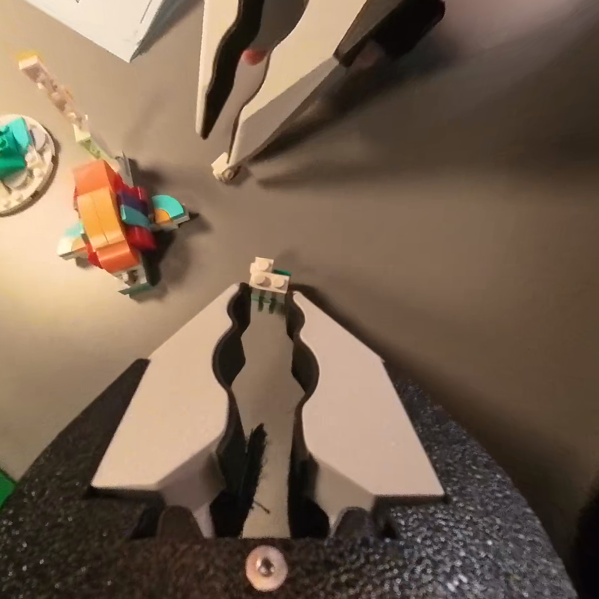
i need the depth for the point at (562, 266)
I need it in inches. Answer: 6.6 in
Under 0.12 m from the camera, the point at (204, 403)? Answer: yep
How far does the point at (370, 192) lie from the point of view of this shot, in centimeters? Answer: 18.1 cm
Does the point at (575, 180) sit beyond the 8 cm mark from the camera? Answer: yep
